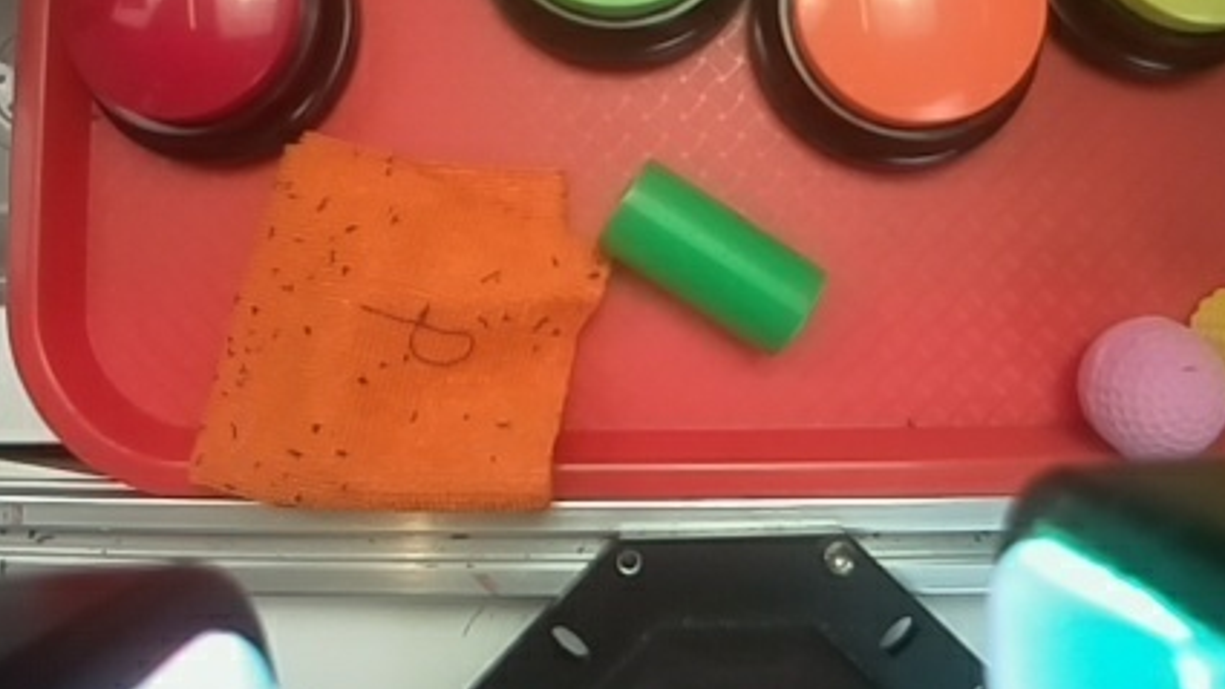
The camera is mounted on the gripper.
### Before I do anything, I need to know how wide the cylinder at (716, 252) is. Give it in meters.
0.029 meters

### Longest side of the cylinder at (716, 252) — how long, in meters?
0.061 meters

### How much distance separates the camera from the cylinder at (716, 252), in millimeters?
262 millimeters

